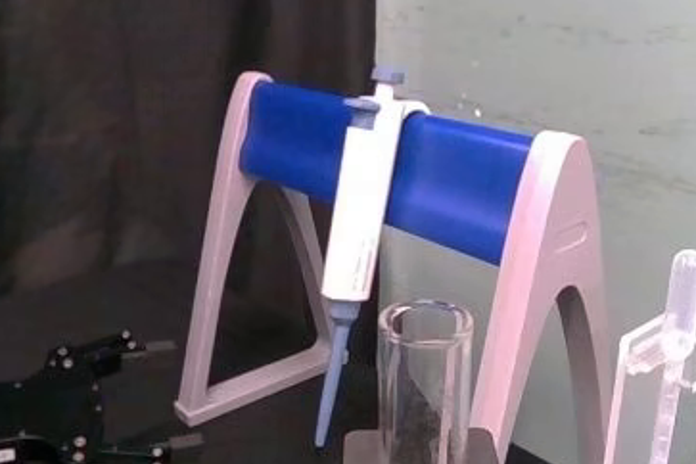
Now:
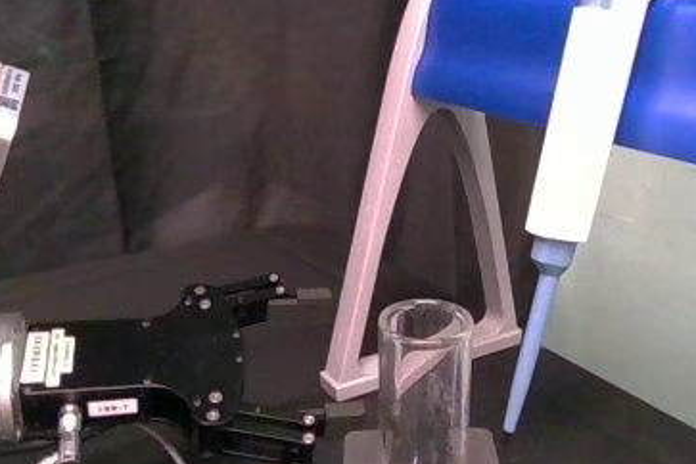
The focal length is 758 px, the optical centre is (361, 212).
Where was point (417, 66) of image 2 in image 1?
[241, 146]
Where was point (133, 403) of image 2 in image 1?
[10, 452]
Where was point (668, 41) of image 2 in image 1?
[418, 150]
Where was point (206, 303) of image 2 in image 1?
[68, 363]
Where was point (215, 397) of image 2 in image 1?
[79, 442]
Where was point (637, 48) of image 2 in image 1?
[397, 153]
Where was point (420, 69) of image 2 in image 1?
[245, 150]
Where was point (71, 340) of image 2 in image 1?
out of view
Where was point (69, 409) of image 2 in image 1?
out of view
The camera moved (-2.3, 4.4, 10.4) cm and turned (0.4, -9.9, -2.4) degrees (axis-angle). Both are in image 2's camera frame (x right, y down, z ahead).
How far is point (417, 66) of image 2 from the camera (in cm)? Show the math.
Same point in image 1: (241, 146)
Lens distortion: small
With the camera's turn undone = (241, 146) rotated by (-0.4, 9.9, 2.4) degrees = (376, 150)
Shift in y = 150 - 66 = 84 px
Pixels from centre = 150 - 212 = -62 px
Depth = (focal length * move down - pixels from centre * move ahead) / shift = (758 * 4.4 - (-62) * 10.4) / 84 = (3335.2 - (-644.8)) / 84 = 3980 / 84 = 47.4 cm
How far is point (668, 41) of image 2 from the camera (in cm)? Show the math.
Same point in image 1: (418, 150)
Lens distortion: small
With the camera's turn undone = (418, 150) rotated by (-0.4, 9.9, 2.4) degrees = (555, 159)
Shift in y = 159 - 41 = 118 px
Pixels from centre = 159 - 212 = -53 px
Depth = (focal length * move down - pixels from centre * move ahead) / shift = (758 * 4.4 - (-53) * 10.4) / 118 = (3335.2 - (-551.2)) / 118 = 3886.4 / 118 = 32.9 cm
